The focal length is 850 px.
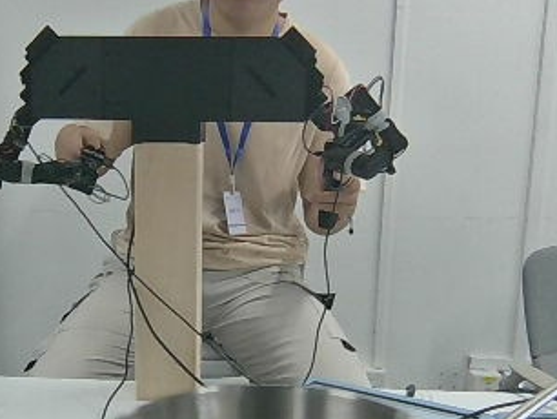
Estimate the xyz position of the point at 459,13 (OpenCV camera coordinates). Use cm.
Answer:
(50.9, -55.2, 252.4)

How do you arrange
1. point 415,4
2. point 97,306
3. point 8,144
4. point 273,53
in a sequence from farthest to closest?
point 415,4 → point 97,306 → point 8,144 → point 273,53

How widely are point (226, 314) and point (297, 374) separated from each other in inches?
8.45

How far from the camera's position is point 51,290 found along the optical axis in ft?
8.37

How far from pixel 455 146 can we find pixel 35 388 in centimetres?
163.0

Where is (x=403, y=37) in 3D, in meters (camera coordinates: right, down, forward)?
(0.352, -0.489, 2.525)

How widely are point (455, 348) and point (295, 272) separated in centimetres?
110.0

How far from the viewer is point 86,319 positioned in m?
1.57

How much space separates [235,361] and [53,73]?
678 millimetres

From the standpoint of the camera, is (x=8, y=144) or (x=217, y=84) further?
(x=8, y=144)

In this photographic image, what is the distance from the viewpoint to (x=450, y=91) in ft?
8.38

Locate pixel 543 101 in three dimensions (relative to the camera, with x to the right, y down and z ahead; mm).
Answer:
(756, -307, 2560)

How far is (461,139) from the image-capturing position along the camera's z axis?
2.57 m

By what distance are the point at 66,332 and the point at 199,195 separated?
1.581ft

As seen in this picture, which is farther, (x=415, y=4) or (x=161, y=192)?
(x=415, y=4)

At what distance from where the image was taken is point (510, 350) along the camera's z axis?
8.760 ft

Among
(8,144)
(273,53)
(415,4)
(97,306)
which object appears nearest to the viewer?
(273,53)

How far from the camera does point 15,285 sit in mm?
2539

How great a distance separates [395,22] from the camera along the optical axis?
2517 mm

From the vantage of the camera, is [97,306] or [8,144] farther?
[97,306]

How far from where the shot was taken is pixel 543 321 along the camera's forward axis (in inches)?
79.53

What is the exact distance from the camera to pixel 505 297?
264.8 cm

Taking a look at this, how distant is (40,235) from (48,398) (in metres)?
1.33
